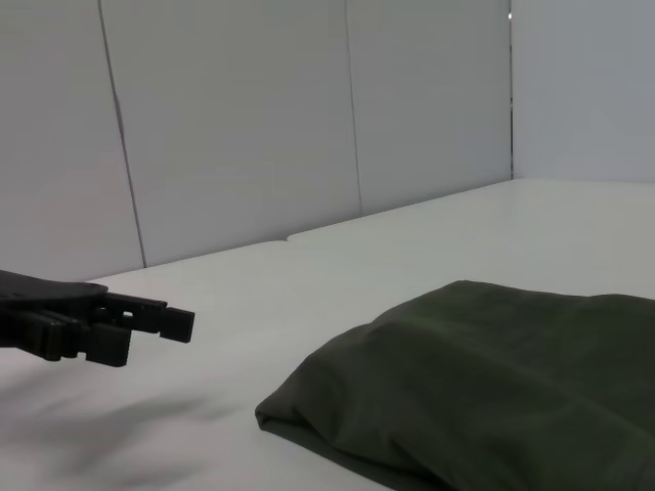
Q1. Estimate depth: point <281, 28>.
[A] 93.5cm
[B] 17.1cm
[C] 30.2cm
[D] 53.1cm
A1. A

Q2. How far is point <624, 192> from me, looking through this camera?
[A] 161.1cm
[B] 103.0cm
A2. B

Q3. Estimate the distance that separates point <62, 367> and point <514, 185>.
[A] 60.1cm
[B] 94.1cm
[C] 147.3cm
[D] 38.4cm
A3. B

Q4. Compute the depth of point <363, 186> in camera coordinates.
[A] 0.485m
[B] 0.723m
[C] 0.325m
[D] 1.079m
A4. D

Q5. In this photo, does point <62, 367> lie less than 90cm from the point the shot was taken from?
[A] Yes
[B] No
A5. A

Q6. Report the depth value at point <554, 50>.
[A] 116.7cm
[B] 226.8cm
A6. A

